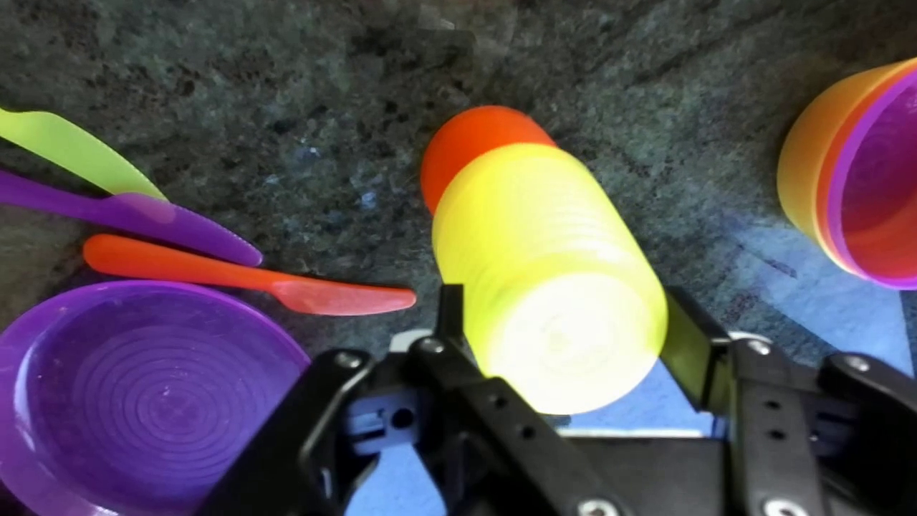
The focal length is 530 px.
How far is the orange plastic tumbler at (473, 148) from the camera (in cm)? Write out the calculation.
Physical span ≈ 6.3 cm
Edge pixels: (421, 179), (529, 117)
Span in the image = √((529 - 421)² + (179 - 117)²) = 125 px
Distance = focal length × physical span / span in the image = 530 × 6.3 / 125 = 26.7 cm
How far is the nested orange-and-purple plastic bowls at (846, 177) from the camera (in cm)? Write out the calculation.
Physical span ≈ 10.4 cm
Edge pixels: (846, 77), (846, 271)
Span in the image = 271 - 77 = 194 px
Distance = focal length × physical span / span in the image = 530 × 10.4 / 194 = 28.4 cm
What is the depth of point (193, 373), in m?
0.304
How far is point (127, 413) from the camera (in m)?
0.308
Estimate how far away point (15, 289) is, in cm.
27.8
